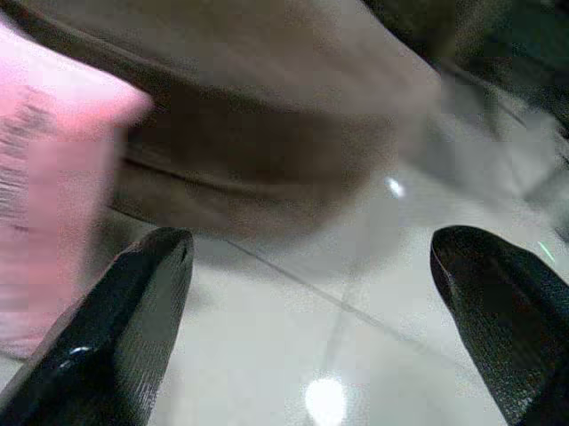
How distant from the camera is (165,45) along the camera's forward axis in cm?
36.7

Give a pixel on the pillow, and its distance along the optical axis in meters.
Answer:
[53, 178], 0.348 meters

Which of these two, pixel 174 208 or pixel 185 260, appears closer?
pixel 185 260

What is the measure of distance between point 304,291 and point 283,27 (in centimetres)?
45.1

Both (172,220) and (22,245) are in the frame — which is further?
(172,220)

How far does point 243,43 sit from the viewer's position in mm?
379

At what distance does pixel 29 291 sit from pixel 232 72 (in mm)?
338

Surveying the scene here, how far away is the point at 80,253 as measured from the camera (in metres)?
0.449

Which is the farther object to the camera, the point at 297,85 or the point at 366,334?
the point at 366,334

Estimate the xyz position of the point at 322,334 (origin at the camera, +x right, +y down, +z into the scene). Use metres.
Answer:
(0.068, 0.214, 0.632)

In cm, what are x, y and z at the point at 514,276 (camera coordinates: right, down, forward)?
(4.5, 1.3, 7.0)

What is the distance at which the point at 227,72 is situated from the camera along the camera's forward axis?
379mm

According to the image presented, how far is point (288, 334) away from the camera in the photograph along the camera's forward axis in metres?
0.612

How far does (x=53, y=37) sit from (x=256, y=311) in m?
0.468

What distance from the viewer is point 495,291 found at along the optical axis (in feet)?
0.245

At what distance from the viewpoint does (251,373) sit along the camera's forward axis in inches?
21.70

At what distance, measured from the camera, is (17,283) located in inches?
16.06

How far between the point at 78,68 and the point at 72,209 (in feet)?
0.481
